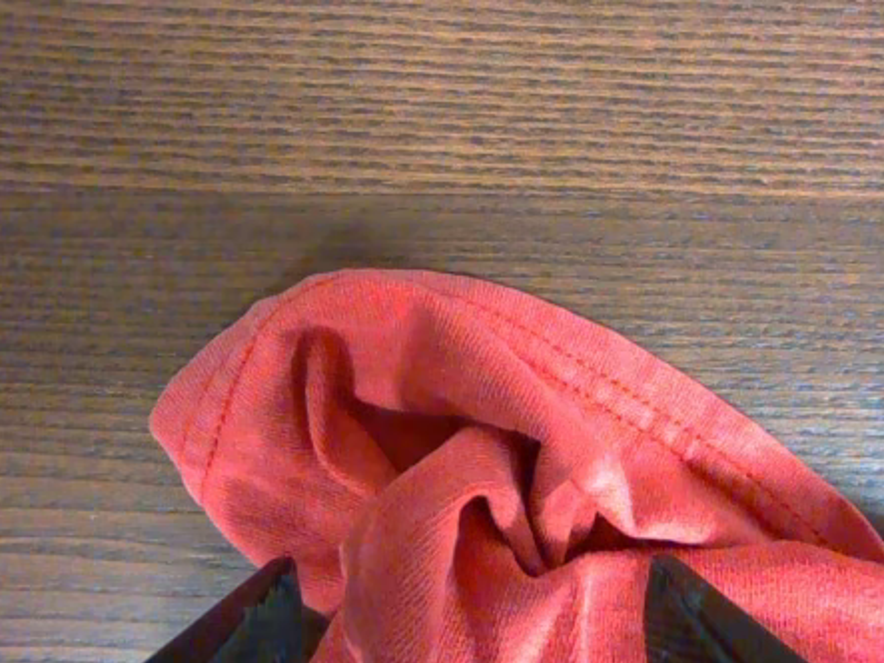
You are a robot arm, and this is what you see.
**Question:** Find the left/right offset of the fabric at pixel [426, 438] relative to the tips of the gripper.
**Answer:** left 0.4 inches

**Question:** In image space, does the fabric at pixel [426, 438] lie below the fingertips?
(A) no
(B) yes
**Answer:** A

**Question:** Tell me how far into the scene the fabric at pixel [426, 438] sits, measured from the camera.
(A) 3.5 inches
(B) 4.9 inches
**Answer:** B

